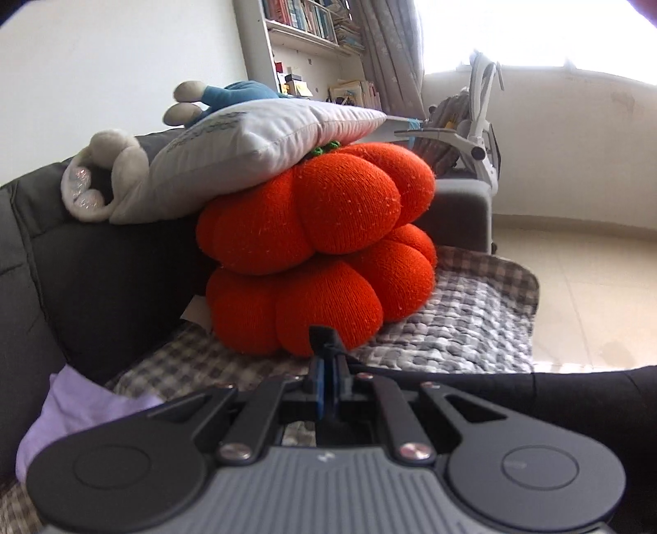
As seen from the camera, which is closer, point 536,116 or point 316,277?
point 316,277

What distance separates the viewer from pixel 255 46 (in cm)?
92.2

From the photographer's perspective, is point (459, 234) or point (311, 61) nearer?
point (459, 234)

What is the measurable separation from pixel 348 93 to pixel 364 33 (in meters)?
0.49

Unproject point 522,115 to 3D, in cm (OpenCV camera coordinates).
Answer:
(122.5, -107.9, 137.9)

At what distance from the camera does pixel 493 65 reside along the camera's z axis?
2.742ft

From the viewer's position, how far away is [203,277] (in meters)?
0.53

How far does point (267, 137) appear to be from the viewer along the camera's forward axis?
280 millimetres

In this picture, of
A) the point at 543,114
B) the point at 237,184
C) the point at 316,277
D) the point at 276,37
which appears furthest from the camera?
the point at 543,114

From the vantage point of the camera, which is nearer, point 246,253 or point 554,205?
point 246,253

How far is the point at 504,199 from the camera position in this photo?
1.71 metres

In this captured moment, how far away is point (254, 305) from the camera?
0.38 metres

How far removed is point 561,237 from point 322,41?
1789 millimetres

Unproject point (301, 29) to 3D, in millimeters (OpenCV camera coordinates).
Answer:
(-113, -1235, 1061)

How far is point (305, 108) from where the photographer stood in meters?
0.34

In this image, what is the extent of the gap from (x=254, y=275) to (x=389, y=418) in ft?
1.08

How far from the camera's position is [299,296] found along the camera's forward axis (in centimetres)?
35.8

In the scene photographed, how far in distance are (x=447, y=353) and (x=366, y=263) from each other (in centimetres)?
15.2

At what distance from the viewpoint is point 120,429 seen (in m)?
0.06

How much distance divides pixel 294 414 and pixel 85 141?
85.4 cm

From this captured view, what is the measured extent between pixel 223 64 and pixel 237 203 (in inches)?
37.62

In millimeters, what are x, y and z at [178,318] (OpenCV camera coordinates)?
(-263, 51, 501)

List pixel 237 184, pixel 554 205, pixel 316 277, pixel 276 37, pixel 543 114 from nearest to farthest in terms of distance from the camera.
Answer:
pixel 237 184 < pixel 316 277 < pixel 276 37 < pixel 543 114 < pixel 554 205
